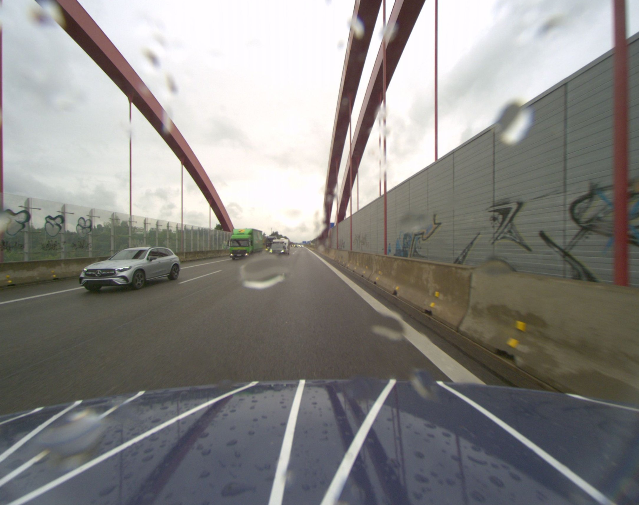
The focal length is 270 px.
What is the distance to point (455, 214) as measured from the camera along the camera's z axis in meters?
9.37

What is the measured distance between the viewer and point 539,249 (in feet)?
20.2

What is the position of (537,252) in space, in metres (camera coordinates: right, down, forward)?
(4.73, -0.01, 6.18)

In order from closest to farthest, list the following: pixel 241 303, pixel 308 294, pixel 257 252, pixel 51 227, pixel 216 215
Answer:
1. pixel 241 303
2. pixel 308 294
3. pixel 51 227
4. pixel 257 252
5. pixel 216 215

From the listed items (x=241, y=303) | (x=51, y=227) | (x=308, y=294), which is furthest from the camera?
(x=51, y=227)

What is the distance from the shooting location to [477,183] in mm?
8219

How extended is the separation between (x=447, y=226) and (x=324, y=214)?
3874 centimetres

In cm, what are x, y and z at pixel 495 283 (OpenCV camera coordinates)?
(478, 83, 770)

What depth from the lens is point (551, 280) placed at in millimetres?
5954

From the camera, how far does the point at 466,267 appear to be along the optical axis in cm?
886

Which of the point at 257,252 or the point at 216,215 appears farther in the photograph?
the point at 216,215

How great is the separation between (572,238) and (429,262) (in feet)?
19.8

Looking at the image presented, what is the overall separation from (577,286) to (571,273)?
0.85ft

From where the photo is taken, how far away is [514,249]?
22.6 ft

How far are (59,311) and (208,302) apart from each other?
13.3ft

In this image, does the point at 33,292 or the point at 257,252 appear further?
the point at 257,252

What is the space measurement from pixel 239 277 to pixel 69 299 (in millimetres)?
6605

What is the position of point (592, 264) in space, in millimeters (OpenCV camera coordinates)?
(4790, 212, 5067)

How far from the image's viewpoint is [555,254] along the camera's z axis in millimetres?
5813

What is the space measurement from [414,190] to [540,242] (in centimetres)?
722

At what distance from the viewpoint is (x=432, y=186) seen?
36.1ft

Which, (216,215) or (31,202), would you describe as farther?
(216,215)

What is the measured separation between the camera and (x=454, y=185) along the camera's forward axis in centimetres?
955
